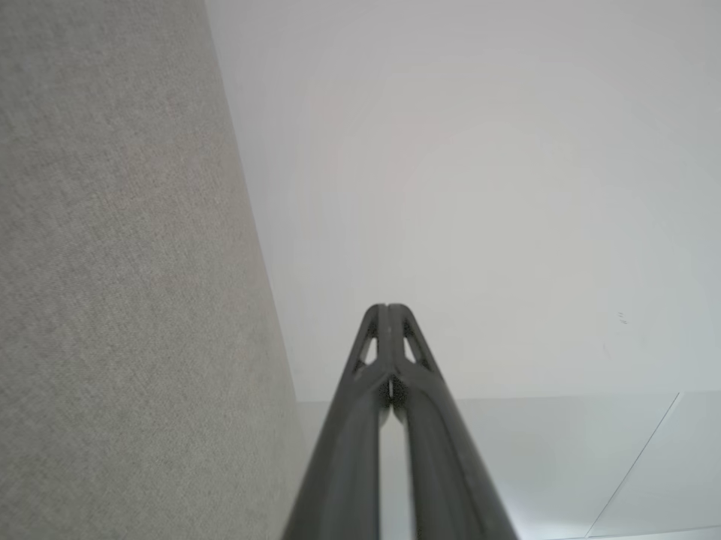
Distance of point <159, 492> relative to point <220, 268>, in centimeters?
16.3
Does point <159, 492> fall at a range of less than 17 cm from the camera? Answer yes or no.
No.
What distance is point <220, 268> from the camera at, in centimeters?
32.4
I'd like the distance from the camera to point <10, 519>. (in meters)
0.152
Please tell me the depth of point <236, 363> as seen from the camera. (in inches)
13.8
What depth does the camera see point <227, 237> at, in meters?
0.338
